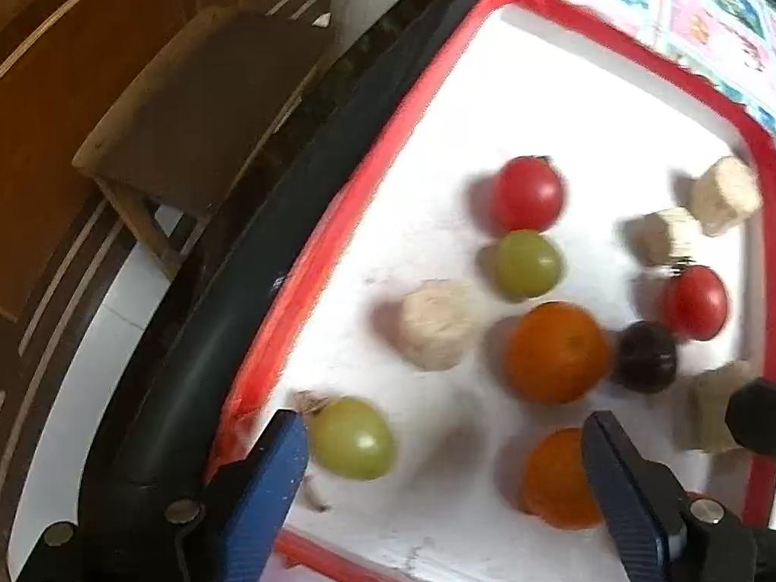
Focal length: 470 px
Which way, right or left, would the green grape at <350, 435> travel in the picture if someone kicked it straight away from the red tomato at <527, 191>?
left

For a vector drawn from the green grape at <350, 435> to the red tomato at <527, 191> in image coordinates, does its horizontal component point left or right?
right

